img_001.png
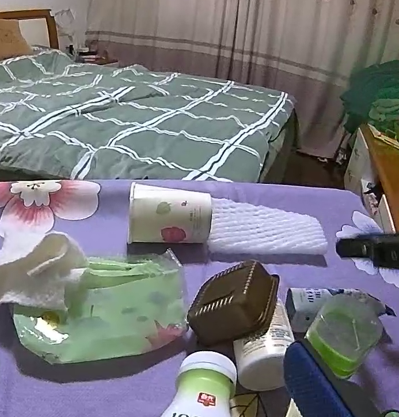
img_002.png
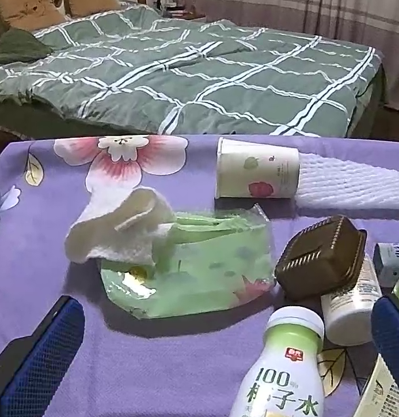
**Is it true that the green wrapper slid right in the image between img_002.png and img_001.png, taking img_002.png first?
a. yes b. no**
b

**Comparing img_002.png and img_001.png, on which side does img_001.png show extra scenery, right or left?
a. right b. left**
a

